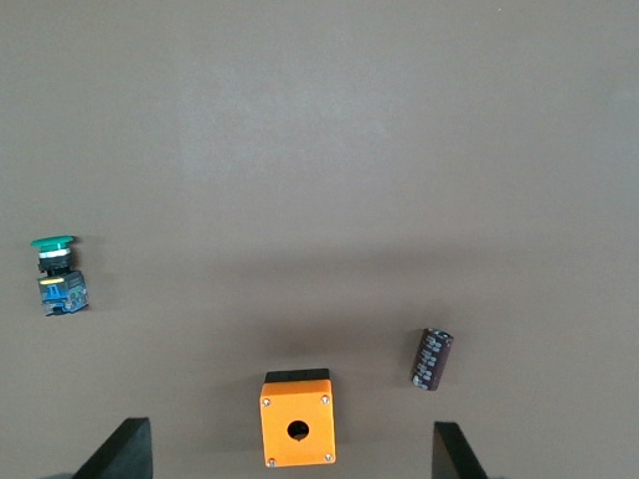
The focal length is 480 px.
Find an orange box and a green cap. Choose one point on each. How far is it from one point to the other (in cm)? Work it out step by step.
Orange box: pixel (295, 402), depth ≈ 48.1 cm
Green cap: pixel (53, 243), depth ≈ 48.3 cm
Offset in the image plane ≈ 29.3 cm
Depth offset = 48.3 - 48.1 = 0.2 cm
Distance = sqrt(offset in the image plane^2 + depth offset^2) = sqrt(29.3^2 + 0.2^2) = 29.3 cm
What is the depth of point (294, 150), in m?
0.498
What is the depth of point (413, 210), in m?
0.513
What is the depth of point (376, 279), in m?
0.525
